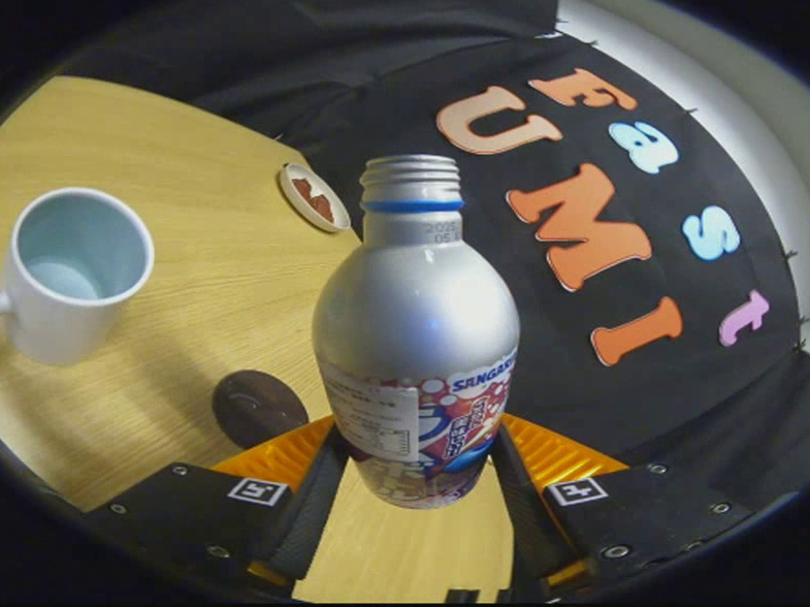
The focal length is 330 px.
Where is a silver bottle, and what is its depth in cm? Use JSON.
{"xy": [414, 328], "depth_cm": 8.7}
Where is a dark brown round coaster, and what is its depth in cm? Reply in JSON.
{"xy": [258, 406], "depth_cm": 25.6}
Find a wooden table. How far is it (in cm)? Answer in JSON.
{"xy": [196, 257], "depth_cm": 28.6}
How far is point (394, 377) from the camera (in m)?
0.089
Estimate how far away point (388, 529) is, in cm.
28.1
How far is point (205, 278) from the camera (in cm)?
28.7
